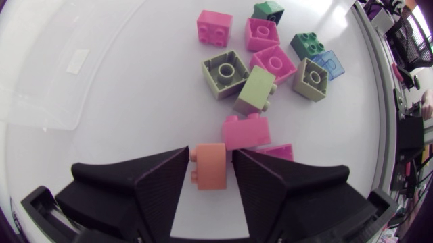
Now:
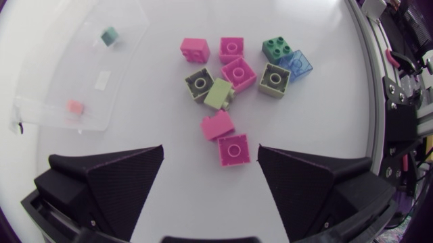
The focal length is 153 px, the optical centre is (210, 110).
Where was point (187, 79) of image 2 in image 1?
[206, 63]
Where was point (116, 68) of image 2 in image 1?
[97, 45]
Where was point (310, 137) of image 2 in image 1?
[339, 145]
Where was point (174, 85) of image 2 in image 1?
[180, 71]
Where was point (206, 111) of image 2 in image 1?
[228, 109]
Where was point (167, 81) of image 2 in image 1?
[170, 64]
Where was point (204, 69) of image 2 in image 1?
[232, 53]
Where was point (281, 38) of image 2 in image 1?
[314, 34]
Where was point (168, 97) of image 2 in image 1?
[171, 87]
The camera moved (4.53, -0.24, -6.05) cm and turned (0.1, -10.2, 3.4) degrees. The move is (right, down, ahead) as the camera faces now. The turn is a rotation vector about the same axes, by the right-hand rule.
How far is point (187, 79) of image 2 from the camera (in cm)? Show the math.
Same point in image 1: (206, 63)
Lens distortion: small
Corrected for the turn = (206, 63) rotated by (-0.1, 10.2, -3.4) degrees = (231, 62)
Shift in x = 231 - 187 = 44 px
Pixels from centre = 231 - 210 = 21 px
Depth = (focal length * move right - pixels from centre * move ahead) / shift = (153 * 4.53 - 21 * (-6.05)) / 44 = (693.09 - (-127.05)) / 44 = 820.14 / 44 = 18.6 cm
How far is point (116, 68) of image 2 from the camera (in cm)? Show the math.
Same point in image 1: (97, 45)
Lens distortion: too large to triangulate
Depth ~ 24.5 cm
